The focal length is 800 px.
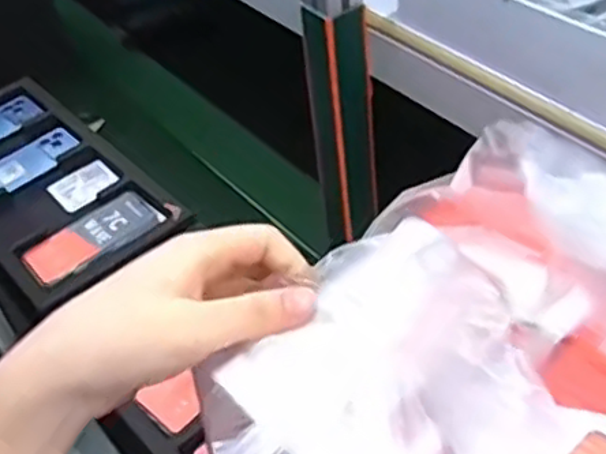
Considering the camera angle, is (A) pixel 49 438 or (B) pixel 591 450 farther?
(A) pixel 49 438

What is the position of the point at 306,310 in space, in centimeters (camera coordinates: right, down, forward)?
(0.2, 3.6, 34.4)

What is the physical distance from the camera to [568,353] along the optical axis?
1.059ft

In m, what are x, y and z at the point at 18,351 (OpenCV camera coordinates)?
(-0.114, 0.050, 0.322)

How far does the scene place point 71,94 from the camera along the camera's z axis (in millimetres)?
1609

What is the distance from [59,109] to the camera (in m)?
1.239

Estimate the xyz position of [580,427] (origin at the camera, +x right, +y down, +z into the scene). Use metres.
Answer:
(0.104, 0.075, 0.295)

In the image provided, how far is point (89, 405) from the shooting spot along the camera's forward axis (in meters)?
0.331

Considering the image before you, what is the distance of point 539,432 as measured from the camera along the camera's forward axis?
0.295 m

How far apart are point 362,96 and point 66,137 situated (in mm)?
611

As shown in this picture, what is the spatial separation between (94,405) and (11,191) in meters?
0.863

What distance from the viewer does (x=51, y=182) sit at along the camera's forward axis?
44.63 inches

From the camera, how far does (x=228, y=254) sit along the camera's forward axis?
356 millimetres

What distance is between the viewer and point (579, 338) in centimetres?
32.2

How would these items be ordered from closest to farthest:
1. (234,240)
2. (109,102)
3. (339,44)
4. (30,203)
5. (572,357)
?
(572,357) → (234,240) → (339,44) → (30,203) → (109,102)

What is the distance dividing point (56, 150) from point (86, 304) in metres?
0.913

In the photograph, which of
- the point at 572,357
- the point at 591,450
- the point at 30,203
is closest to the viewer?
the point at 591,450

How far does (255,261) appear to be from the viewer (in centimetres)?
36.7

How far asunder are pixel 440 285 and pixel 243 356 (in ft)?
0.333

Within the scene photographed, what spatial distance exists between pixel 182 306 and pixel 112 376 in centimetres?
3.9

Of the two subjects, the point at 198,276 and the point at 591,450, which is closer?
the point at 591,450

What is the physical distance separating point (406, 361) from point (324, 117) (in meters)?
0.516
